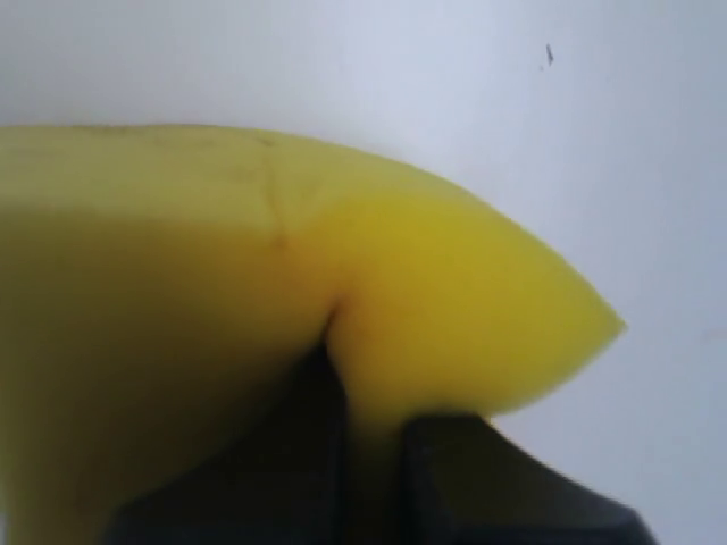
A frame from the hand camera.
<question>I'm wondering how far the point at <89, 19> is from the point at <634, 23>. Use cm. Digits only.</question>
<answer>13.0</answer>
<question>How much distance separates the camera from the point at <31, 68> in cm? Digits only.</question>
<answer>12.2</answer>
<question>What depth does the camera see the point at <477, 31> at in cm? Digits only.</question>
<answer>13.8</answer>
